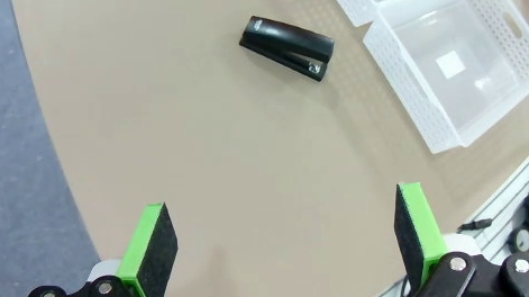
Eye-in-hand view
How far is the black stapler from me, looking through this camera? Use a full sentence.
The distance between the camera and the black stapler comes out to 0.496 meters.

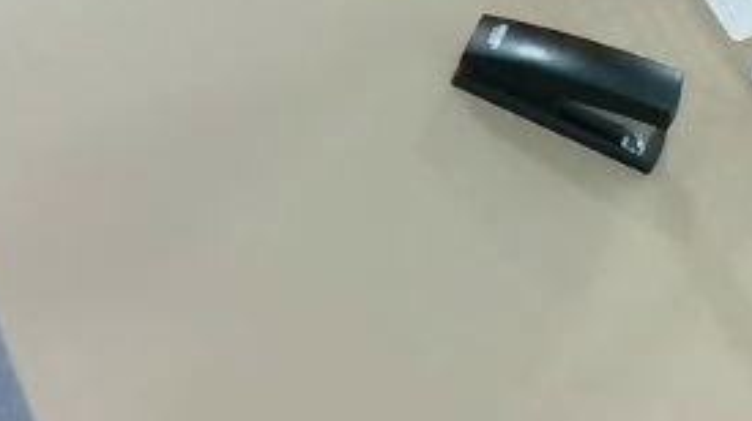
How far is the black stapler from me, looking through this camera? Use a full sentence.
The distance between the camera and the black stapler comes out to 0.494 meters.

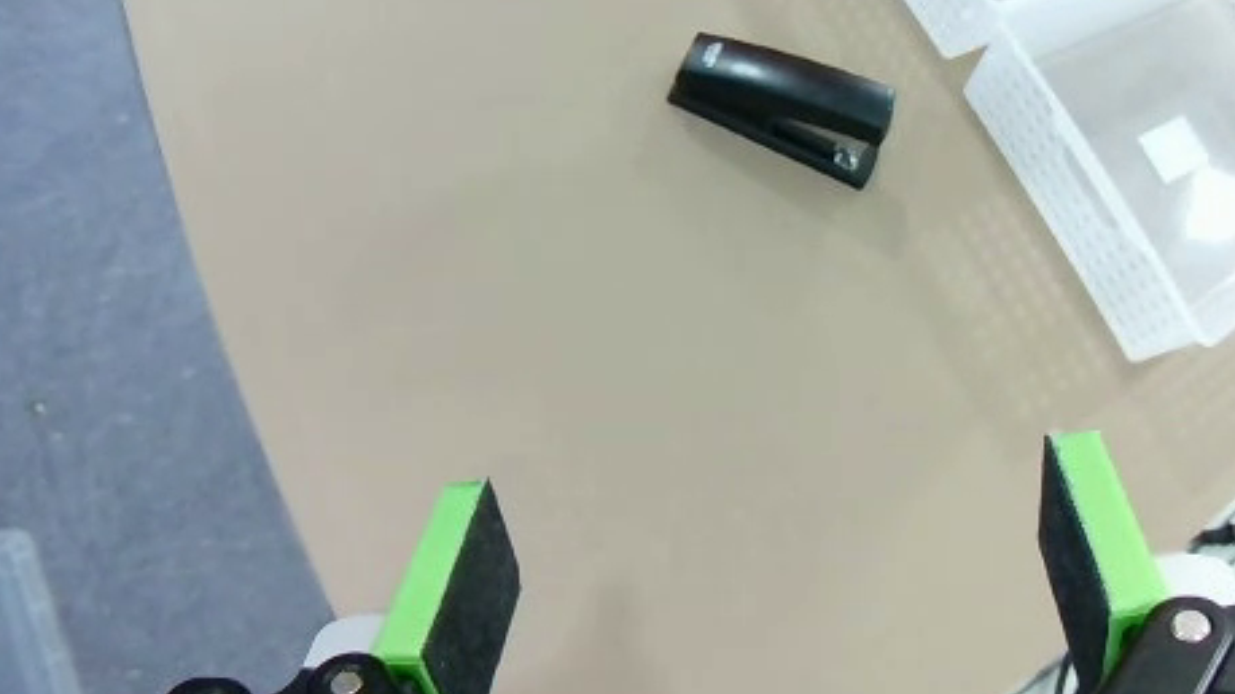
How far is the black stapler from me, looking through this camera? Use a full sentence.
The distance between the camera and the black stapler comes out to 0.496 meters.

